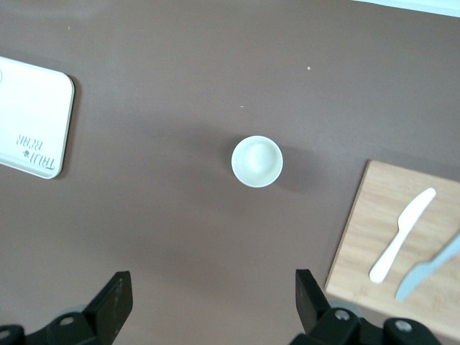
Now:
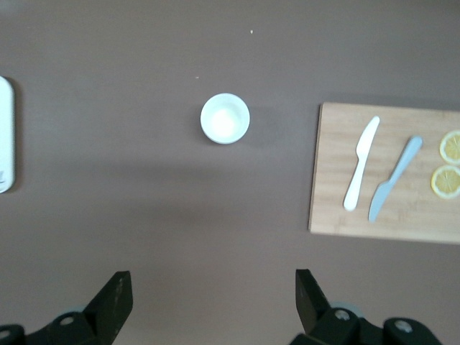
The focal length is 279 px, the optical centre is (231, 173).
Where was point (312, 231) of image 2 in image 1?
[327, 291]
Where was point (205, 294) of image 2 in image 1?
[207, 319]
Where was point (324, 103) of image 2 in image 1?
[372, 161]
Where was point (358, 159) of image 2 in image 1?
[398, 230]
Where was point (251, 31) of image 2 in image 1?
[309, 68]
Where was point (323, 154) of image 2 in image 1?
[359, 216]
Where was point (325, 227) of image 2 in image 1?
[343, 291]
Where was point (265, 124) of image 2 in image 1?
[302, 169]
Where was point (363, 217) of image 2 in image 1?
[389, 293]
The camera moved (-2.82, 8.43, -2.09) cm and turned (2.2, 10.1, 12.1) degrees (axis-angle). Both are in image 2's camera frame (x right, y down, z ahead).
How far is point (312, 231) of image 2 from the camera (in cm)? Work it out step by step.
Same point in image 1: (327, 291)
Lens distortion: small
Without the rotation = (327, 291) rotated by (-2.2, -10.1, -12.1) degrees = (298, 280)
Parallax in y = 280 − 231 = 49 px
Pixels from centre = 280 − 173 = 107 px
Depth = (focal length × move down − pixels from centre × move ahead) / parallax = (279 × 8.43 − 107 × (-2.09)) / 49 = (2351.97 − (-223.63)) / 49 = 2575.6 / 49 = 52.6 cm
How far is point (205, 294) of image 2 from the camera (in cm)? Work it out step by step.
Same point in image 1: (207, 319)
Lens distortion: small
Without the rotation = (207, 319) rotated by (-2.2, -10.1, -12.1) degrees = (190, 343)
Parallax in y = 343 − 294 = 49 px
Pixels from centre = 343 − 173 = 170 px
Depth = (focal length × move down − pixels from centre × move ahead) / parallax = (279 × 8.43 − 170 × (-2.09)) / 49 = (2351.97 − (-355.3)) / 49 = 2707.27 / 49 = 55.3 cm
